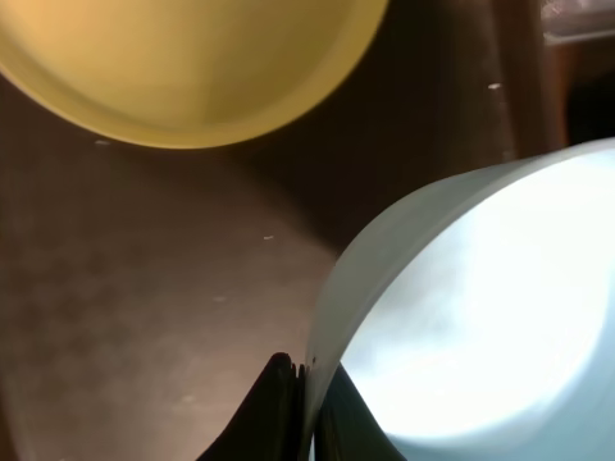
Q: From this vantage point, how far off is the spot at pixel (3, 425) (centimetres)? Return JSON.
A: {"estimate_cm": 18.8}
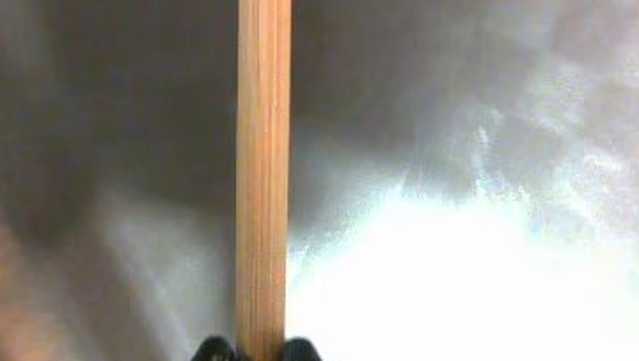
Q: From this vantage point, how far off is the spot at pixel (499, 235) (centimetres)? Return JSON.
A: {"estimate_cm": 12.4}
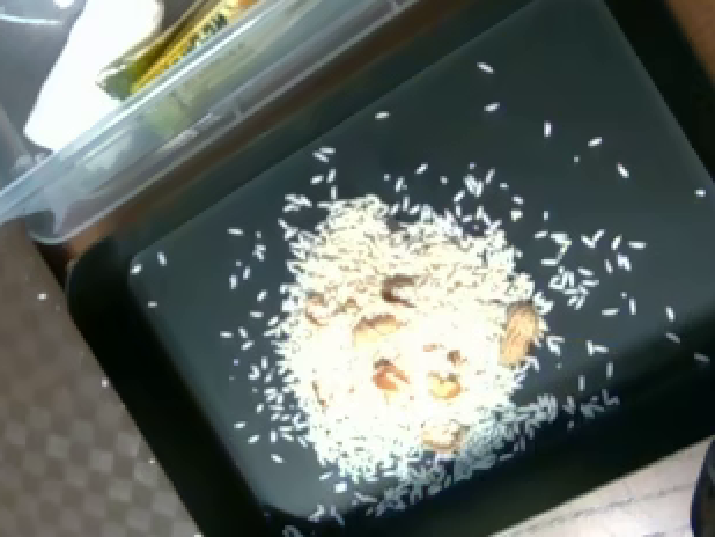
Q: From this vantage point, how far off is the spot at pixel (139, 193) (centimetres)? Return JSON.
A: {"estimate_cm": 35.1}
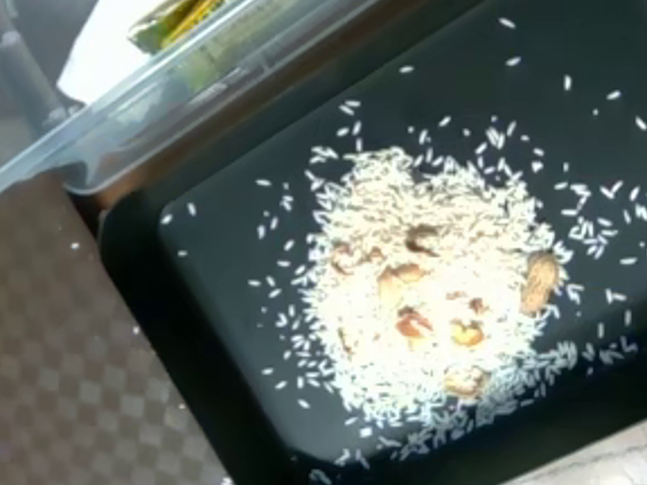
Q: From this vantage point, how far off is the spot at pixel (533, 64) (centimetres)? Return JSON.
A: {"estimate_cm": 30.6}
